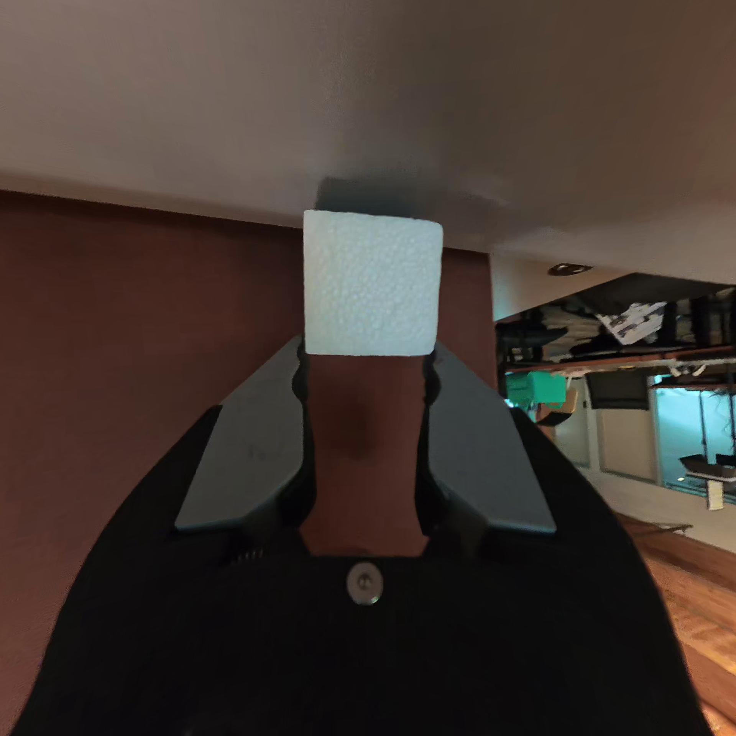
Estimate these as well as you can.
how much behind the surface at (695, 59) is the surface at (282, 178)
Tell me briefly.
0.036 metres.
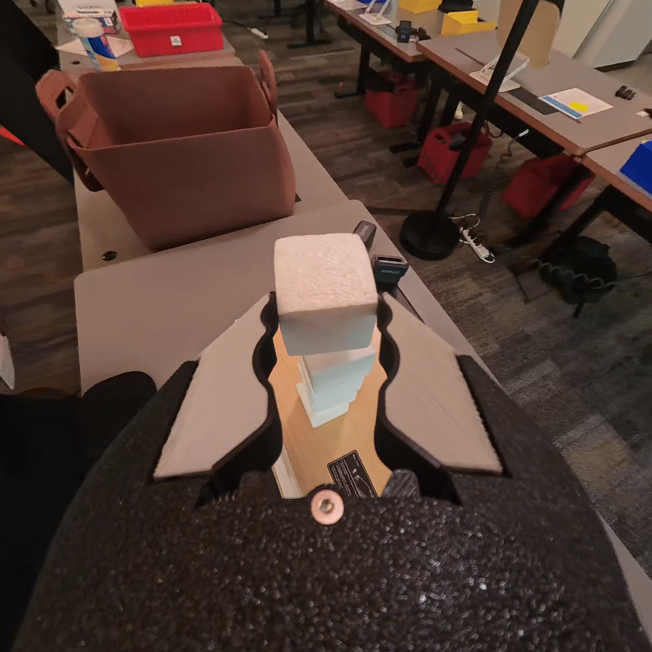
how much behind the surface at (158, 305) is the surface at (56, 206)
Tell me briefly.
1.282 metres.
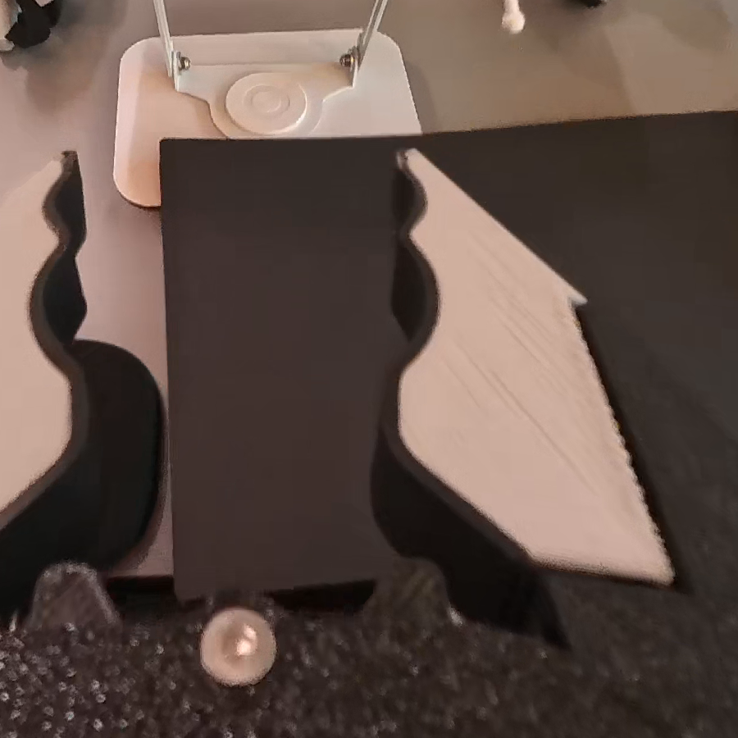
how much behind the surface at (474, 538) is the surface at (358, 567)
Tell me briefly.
0.284 metres.
